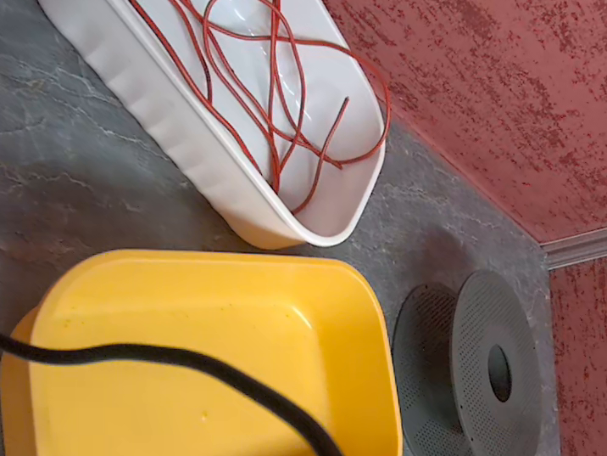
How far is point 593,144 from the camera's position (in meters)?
0.674

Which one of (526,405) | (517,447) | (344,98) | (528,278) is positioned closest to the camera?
(344,98)

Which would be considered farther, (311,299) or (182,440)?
(311,299)

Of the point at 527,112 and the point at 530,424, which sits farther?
the point at 527,112

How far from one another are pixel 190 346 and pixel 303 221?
13.5cm

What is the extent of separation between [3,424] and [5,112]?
150 mm

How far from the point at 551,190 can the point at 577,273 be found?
20.2 cm

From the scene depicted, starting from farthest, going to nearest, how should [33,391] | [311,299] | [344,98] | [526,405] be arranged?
1. [526,405]
2. [344,98]
3. [311,299]
4. [33,391]

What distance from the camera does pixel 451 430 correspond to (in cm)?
56.7

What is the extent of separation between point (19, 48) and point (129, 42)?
0.200ft

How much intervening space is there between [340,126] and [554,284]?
2.036ft

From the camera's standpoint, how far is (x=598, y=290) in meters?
0.871

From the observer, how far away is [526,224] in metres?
0.889

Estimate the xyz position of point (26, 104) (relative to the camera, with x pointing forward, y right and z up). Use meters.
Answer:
(0.346, -0.143, 0.057)

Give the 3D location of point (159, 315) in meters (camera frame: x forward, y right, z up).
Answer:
(0.359, -0.083, -0.051)

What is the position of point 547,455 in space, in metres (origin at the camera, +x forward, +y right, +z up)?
(0.725, 0.341, -0.296)

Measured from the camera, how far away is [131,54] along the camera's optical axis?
1.131 feet

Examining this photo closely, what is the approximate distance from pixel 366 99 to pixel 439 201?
0.740 feet

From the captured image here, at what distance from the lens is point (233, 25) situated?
1.507ft

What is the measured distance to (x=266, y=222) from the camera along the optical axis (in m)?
0.386

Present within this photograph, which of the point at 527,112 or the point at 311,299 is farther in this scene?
the point at 527,112

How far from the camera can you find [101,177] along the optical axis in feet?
1.195

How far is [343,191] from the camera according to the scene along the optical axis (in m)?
0.460
